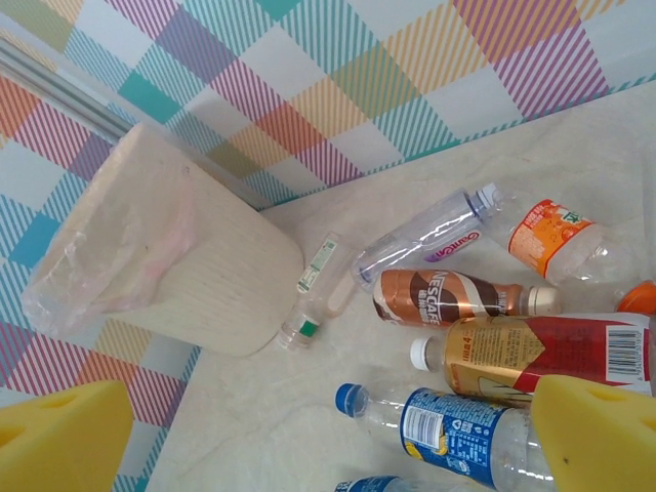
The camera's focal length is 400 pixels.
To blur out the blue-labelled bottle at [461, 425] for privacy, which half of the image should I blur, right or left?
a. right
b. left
a

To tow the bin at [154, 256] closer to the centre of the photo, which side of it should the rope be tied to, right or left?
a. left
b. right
b

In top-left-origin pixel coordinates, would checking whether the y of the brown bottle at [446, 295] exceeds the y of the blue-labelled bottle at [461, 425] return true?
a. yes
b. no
b

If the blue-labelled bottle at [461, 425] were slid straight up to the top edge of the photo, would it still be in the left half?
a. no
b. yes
a

